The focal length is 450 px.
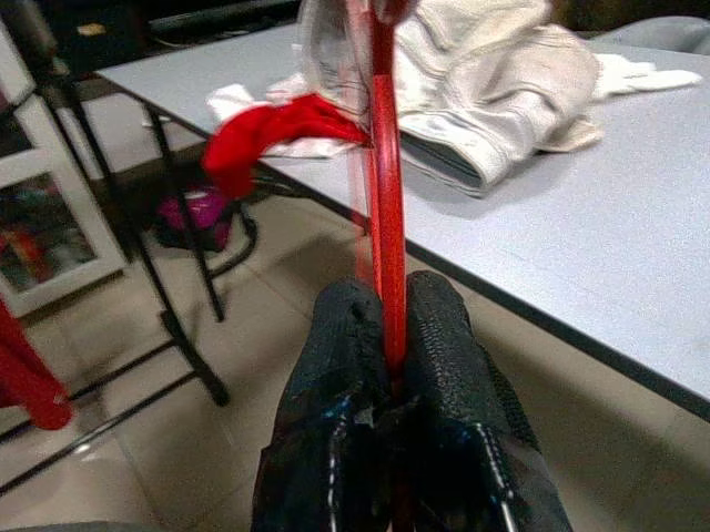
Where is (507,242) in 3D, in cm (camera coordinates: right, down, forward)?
(12.5, -1.4, 36.2)

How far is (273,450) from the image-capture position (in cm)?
6.0

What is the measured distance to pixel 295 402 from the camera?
0.062 metres

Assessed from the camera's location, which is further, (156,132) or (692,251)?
(156,132)

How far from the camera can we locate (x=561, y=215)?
0.389 metres

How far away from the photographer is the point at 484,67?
1.452ft

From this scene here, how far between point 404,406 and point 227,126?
503 millimetres

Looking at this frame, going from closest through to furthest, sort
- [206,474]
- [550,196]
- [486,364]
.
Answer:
[486,364] → [550,196] → [206,474]

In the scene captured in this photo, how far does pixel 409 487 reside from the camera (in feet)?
0.213

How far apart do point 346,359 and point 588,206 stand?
1.312 feet

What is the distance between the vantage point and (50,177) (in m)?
1.174

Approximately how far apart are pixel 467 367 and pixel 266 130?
1.577ft

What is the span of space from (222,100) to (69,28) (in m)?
0.633

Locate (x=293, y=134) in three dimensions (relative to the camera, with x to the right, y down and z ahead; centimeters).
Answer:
(-6.7, -13.8, 49.7)

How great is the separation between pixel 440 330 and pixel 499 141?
0.342 metres

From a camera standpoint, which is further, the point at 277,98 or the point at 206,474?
the point at 206,474

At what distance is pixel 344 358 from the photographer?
6.4 cm

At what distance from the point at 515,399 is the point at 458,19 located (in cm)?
52.7

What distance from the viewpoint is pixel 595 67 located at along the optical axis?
0.465 m

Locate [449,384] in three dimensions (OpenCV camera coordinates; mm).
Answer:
(13, 17, 60)

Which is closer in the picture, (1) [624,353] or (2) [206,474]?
(1) [624,353]

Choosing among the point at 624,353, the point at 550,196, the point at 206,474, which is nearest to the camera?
the point at 624,353

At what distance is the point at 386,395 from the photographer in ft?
0.212
